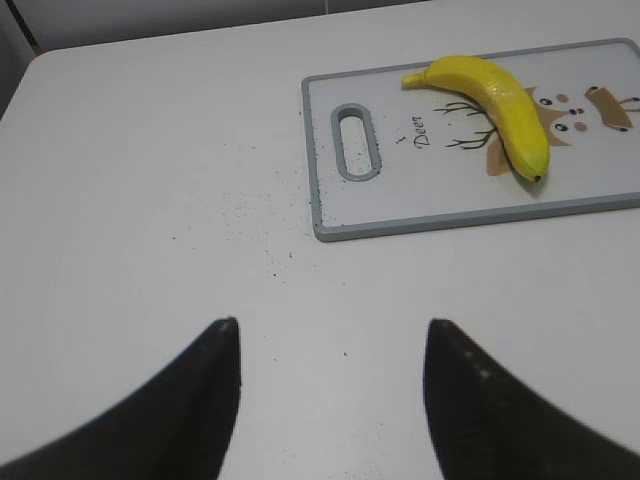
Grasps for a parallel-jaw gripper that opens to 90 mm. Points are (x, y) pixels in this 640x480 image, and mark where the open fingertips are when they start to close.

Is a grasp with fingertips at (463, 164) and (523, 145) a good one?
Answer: No

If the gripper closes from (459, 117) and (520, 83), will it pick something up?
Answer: Yes

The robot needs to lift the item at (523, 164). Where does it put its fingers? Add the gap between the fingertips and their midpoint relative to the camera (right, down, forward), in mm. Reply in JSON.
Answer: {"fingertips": [[469, 134], [535, 95]], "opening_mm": 84, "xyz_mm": [174, -106, 476]}

